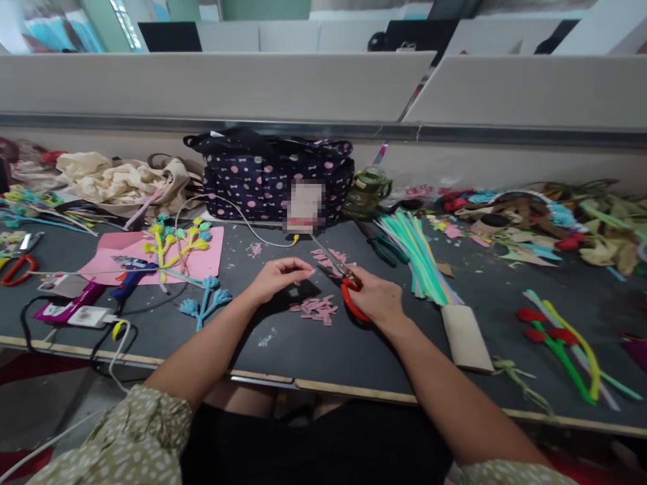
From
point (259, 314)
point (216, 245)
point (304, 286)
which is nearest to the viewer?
point (259, 314)

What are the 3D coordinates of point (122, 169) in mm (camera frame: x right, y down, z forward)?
(-524, -257, 458)

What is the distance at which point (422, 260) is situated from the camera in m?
0.52

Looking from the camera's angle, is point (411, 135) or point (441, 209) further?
point (441, 209)

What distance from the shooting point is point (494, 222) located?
2.124 ft

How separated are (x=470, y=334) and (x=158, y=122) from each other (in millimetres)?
1038

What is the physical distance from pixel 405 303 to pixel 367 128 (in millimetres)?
494

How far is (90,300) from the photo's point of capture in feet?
1.09

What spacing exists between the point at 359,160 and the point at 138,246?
33.59 inches

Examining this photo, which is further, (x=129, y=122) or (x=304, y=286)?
(x=129, y=122)

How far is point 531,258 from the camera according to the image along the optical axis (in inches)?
25.09

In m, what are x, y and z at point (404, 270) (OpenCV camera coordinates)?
(0.171, 0.083, 0.526)

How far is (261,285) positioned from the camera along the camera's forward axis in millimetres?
334

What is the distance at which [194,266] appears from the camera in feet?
1.41

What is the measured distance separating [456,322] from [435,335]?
0.05m

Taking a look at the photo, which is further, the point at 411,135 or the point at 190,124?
the point at 190,124

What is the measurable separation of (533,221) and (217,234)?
84.0 cm

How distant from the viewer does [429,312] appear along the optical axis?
0.46 m

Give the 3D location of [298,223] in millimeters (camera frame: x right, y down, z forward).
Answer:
(-67, -64, 535)

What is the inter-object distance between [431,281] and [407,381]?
0.742ft

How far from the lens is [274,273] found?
352 mm

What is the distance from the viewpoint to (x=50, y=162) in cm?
41.4

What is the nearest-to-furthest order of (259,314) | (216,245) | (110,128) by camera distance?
1. (259,314)
2. (216,245)
3. (110,128)
